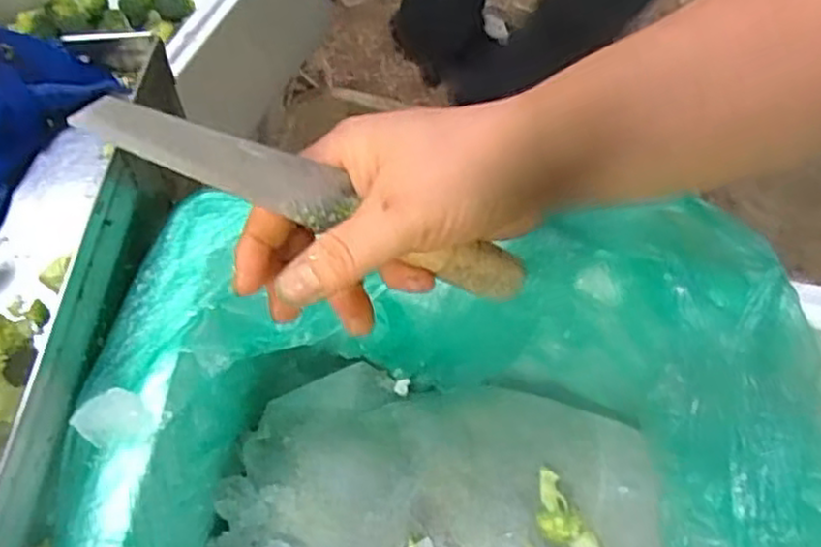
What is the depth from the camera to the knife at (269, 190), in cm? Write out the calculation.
Edges: (93, 103), (523, 285)
Real size across the view ~ 19.0 cm
Size in pixels = sqrt((523 - 93)**2 + (285 - 103)**2) = 467 px
Focal length ~ 730 px
Distance from the camera = focal length * real size / size in pixels = 730 * 19.0 / 467 = 29.7 cm
